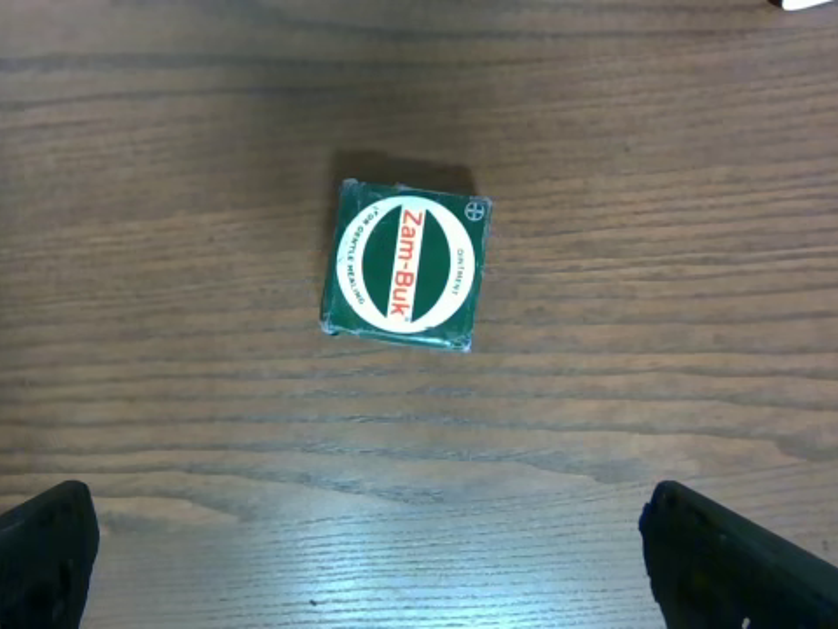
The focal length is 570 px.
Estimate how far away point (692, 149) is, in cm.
25.1
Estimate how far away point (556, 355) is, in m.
0.25
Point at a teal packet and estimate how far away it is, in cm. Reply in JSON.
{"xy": [404, 280], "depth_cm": 23.0}
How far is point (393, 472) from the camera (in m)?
0.25
